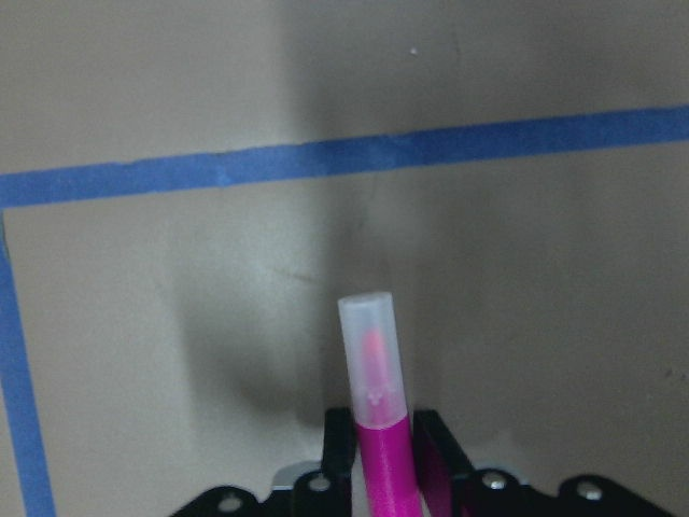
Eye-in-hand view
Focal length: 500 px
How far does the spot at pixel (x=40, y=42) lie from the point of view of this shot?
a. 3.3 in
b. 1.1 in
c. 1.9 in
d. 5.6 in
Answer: d
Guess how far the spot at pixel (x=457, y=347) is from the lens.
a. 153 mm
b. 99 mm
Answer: a
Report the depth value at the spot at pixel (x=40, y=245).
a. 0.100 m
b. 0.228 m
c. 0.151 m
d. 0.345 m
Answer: c
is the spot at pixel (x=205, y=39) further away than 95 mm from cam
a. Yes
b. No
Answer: a
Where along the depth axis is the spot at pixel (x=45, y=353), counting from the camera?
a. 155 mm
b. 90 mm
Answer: a
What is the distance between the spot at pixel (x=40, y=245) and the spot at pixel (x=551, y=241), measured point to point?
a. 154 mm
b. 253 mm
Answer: a
